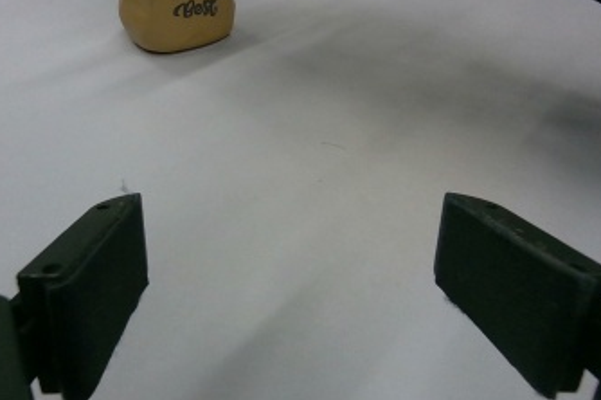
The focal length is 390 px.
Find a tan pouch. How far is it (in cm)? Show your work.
Pixel: (177, 2)
Endpoints: (119, 11), (233, 11)
Span in pixels = 233 - 119 = 114 px
Actual span ≈ 8.0 cm
Distance = focal length * actual span / span in pixels = 390 * 8.0 / 114 = 27.4 cm
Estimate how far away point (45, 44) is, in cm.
28.5
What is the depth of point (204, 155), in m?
0.219
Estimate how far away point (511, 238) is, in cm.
7.5
